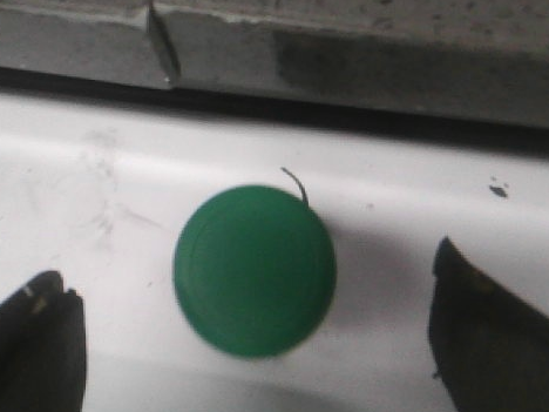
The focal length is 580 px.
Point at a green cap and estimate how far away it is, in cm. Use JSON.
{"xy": [255, 270], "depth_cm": 13.4}
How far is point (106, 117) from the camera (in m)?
0.229
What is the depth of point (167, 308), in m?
0.203
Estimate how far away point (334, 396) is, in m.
0.191
